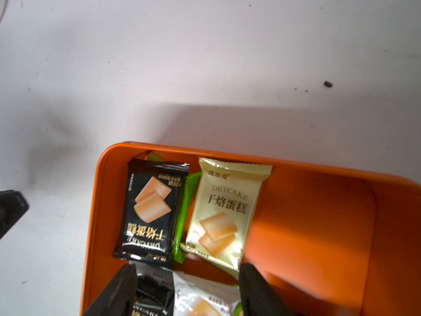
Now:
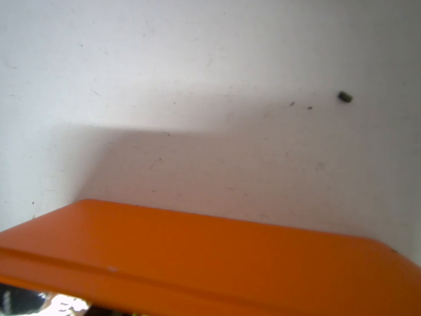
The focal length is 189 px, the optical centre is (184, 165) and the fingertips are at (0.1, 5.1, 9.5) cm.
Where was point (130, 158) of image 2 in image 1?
[191, 122]
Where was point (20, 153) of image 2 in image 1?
[121, 119]
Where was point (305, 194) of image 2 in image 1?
[303, 144]
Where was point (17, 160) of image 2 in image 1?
[118, 124]
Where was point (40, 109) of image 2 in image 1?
[137, 93]
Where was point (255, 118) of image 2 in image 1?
[272, 97]
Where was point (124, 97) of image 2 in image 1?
[191, 86]
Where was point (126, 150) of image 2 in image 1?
[189, 117]
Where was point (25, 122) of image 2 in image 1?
[127, 100]
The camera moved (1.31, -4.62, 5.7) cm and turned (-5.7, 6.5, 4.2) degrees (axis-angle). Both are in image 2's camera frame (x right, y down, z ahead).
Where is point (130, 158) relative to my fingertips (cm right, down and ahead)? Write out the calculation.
Match in image 1: (191, 122)
Lens distortion: small, but non-square pixels can throw off triangulation
Depth by eye ~ 10.0 cm
Right of the camera = (x - centre x) * depth / focal length = (130 - 184) * 10.0 / 189 = -2.9 cm
Down from the camera = (y - centre y) * depth / focal length = (158 - 165) * 10.0 / 189 = -0.4 cm
Offset = (right, down, depth) - fingertips = (-2.9, -0.4, 10.0) - (0.1, 5.1, 9.5) = (-3.0, -5.5, 0.5) cm
Between the fingers? no
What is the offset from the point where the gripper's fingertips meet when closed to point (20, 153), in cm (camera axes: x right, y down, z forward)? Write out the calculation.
Match in image 1: (121, 119)
Lens distortion: small
Without the rotation = (121, 119) rotated by (5.7, -6.5, -4.2) degrees = (90, 102)
Shift in x = 90 - 20 = 70 px
Pixels from centre = 90 - 184 = -94 px
Depth = (focal length * move right - pixels from centre * move ahead) / shift = (189 * 1.31 - (-94) * 5.7) / 70 = (247.59 - (-535.8)) / 70 = 783.39 / 70 = 11.2 cm
Right of the camera = (x - centre x) * depth / focal length = (20 - 184) * 11.2 / 189 = -9.7 cm
Down from the camera = (y - centre y) * depth / focal length = (153 - 165) * 11.2 / 189 = -0.7 cm
Offset = (right, down, depth) - fingertips = (-9.7, -0.7, 11.2) - (0.1, 5.1, 9.5) = (-9.8, -5.8, 1.7) cm
Between the fingers? no
